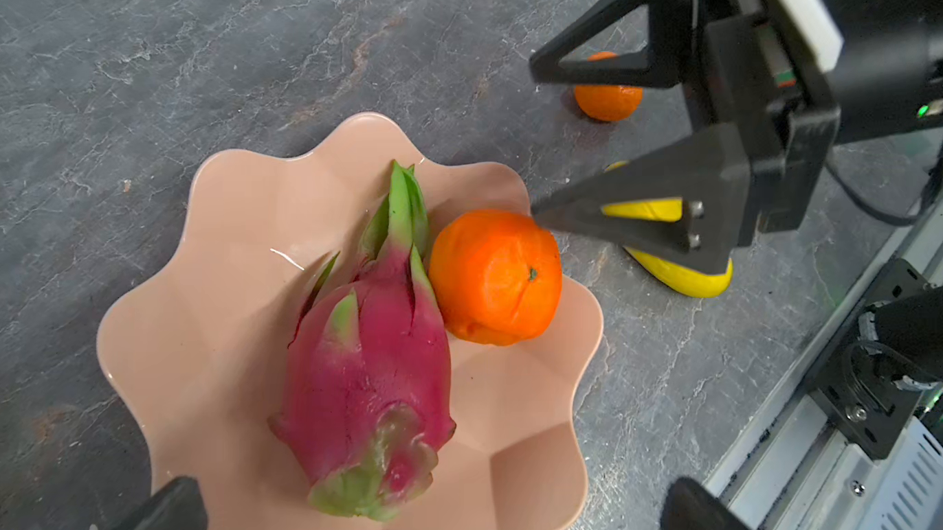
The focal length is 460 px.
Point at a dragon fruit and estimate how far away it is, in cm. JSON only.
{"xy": [364, 425], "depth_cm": 19.4}
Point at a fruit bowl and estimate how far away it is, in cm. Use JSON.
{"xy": [195, 333], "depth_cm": 24.3}
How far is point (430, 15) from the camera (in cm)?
44.4
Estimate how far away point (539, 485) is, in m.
0.235
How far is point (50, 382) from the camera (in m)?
0.252
